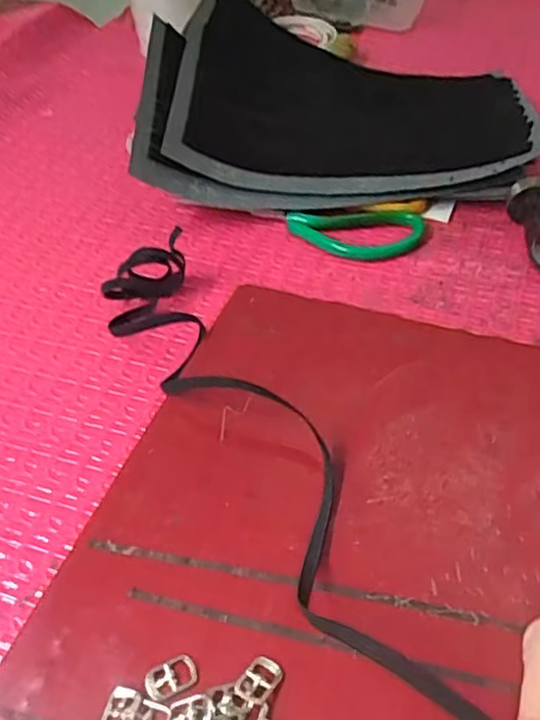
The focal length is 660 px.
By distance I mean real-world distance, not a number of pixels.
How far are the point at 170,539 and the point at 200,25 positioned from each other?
45.0cm

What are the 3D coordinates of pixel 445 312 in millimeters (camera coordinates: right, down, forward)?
(117, -31, 433)

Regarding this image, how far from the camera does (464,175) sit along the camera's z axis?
492 mm

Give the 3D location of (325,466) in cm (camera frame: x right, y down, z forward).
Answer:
(2.9, 5.5, 33.0)

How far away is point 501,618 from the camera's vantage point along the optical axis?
27.1 centimetres

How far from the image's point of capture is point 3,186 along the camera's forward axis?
1.941 feet

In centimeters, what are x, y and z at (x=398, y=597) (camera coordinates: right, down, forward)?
(5.7, 10.6, 28.2)

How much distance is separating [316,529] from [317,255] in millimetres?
238

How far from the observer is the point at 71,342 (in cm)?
44.6

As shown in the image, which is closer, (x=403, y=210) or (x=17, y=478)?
(x=17, y=478)

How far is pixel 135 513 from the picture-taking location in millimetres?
323

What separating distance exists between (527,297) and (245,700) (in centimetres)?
32.0

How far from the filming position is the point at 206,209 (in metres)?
0.532

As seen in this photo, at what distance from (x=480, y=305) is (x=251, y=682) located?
0.288 meters

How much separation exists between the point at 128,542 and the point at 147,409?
4.11 inches

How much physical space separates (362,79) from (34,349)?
397mm

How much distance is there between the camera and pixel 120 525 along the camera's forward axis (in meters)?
0.319

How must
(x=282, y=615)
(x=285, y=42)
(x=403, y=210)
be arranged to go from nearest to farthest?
(x=282, y=615)
(x=403, y=210)
(x=285, y=42)

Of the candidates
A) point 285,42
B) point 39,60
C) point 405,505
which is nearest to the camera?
point 405,505

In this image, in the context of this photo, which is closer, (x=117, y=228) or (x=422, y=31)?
(x=117, y=228)

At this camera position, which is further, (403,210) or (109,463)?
(403,210)

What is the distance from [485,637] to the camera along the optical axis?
0.266m

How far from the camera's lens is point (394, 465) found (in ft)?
1.106
